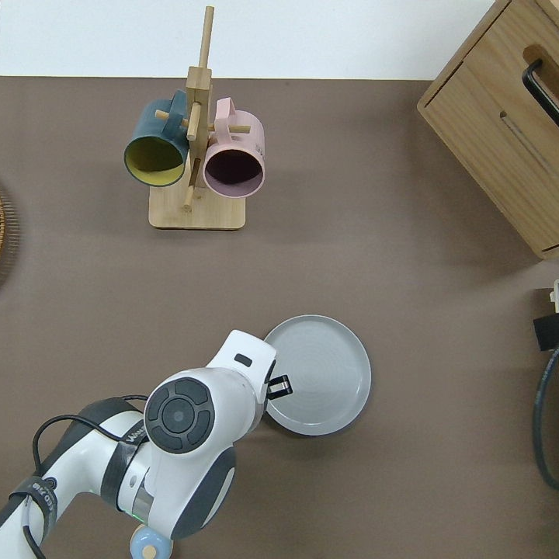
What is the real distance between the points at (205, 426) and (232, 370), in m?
0.13
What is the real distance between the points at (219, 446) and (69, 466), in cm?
15.1
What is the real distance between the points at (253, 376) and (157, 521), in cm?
18.9
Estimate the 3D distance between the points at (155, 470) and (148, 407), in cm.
6.1
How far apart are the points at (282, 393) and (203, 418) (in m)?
0.28
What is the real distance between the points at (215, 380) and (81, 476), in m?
0.17
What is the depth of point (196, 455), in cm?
50.0
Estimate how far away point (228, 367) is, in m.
0.64
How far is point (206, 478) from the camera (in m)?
0.53
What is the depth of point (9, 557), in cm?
43.5
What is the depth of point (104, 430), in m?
0.57
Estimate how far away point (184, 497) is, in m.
0.52
